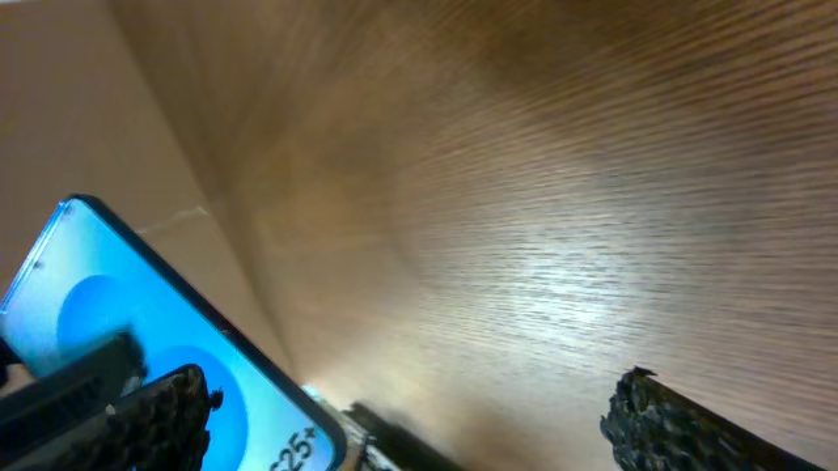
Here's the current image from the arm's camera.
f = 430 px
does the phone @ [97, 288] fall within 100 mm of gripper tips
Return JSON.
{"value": false}

